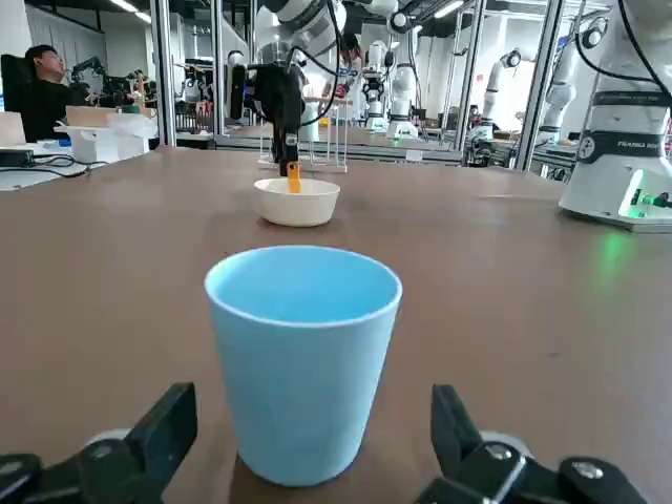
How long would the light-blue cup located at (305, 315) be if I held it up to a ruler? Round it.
Best guess, 10 centimeters.
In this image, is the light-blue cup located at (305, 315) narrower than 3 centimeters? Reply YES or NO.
NO
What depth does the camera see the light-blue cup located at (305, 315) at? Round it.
20 centimeters from the camera.
